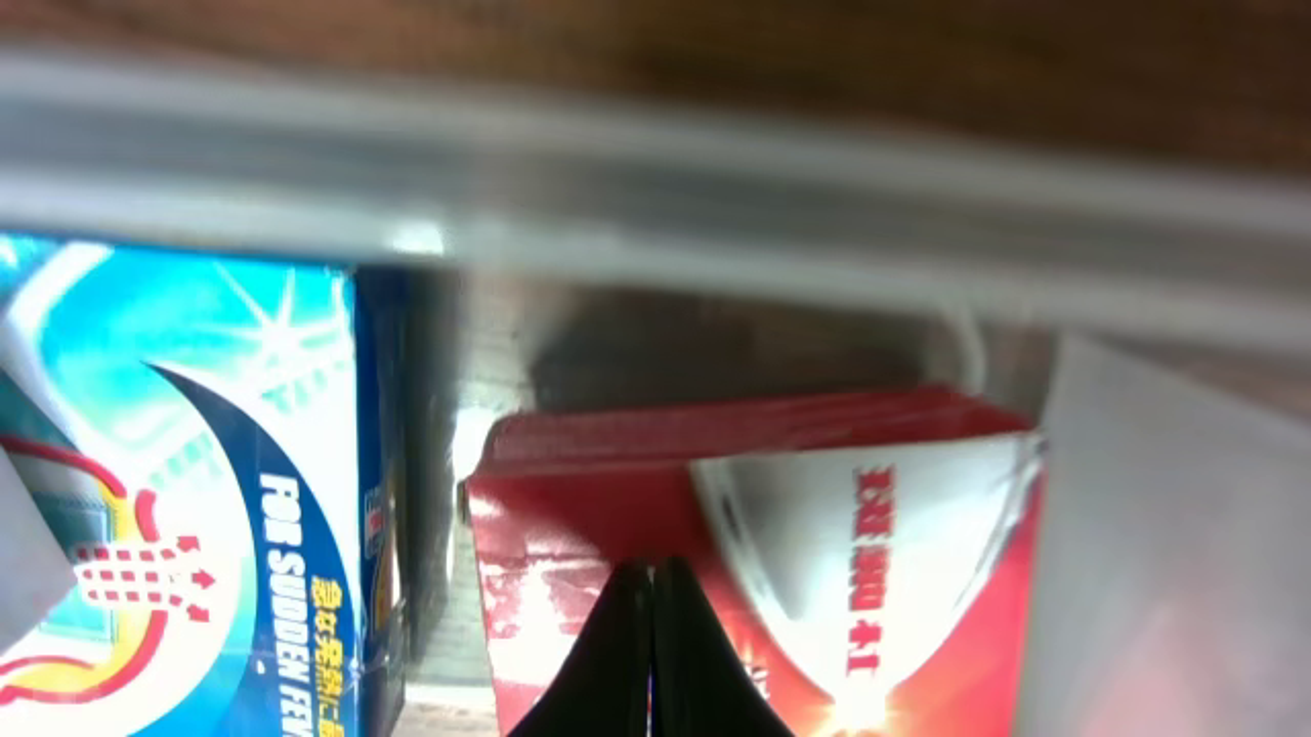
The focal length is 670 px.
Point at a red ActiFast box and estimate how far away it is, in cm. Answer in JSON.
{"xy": [844, 502], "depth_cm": 9.9}
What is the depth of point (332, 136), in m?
0.118
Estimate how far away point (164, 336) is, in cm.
9.4
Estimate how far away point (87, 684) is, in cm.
11.5
